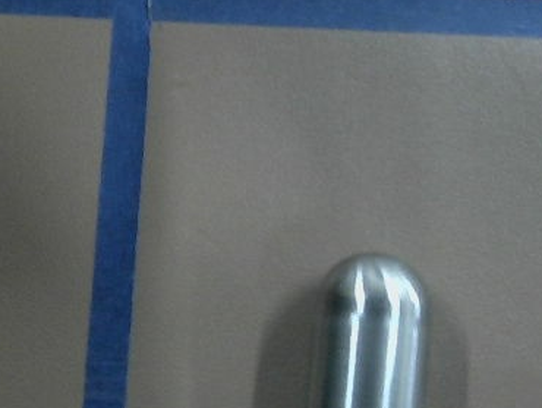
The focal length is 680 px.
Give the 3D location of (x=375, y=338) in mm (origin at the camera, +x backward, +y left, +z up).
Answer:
(-139, -21, -27)

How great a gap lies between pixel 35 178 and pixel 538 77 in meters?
0.120

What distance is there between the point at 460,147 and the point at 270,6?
56 millimetres

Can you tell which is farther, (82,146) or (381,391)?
(82,146)

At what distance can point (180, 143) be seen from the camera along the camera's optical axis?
0.524 ft

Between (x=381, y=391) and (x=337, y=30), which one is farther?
(x=337, y=30)

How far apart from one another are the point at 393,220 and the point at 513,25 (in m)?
0.054

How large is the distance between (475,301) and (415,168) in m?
0.033

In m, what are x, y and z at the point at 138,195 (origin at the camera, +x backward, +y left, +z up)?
(-0.160, 0.031, 0.002)

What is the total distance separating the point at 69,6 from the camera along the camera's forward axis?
16.2 centimetres

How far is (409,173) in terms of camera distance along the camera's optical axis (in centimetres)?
15.7

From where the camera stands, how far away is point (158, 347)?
159 mm

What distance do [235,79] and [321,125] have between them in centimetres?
2.3

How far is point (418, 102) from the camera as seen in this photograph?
0.517 feet

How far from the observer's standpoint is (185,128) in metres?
0.160

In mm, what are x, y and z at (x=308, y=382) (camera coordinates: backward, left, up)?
(-156, -8, -40)

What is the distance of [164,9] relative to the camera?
161 millimetres

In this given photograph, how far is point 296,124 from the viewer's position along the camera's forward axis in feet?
0.521

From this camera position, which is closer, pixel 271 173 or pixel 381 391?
pixel 381 391

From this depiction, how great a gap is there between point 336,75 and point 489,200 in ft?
0.150

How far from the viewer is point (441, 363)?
0.513 ft
